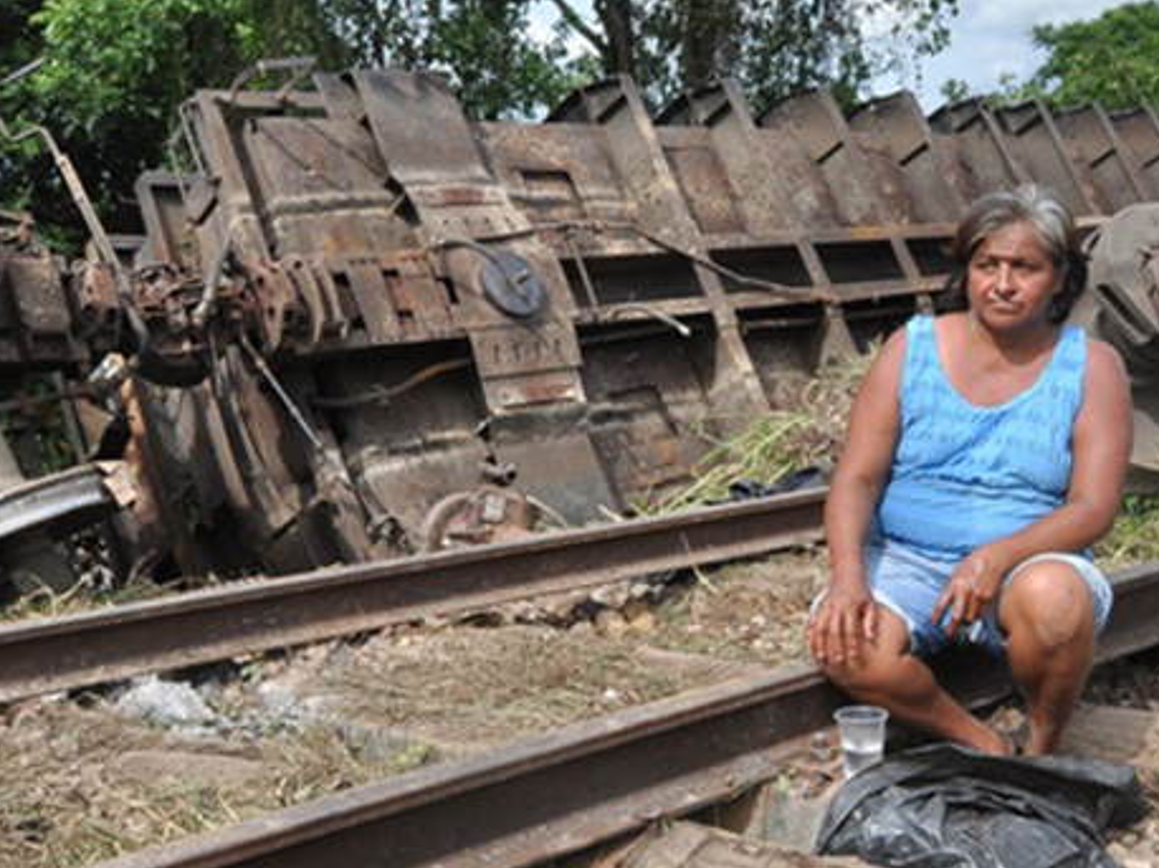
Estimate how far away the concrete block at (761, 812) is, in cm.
345.1
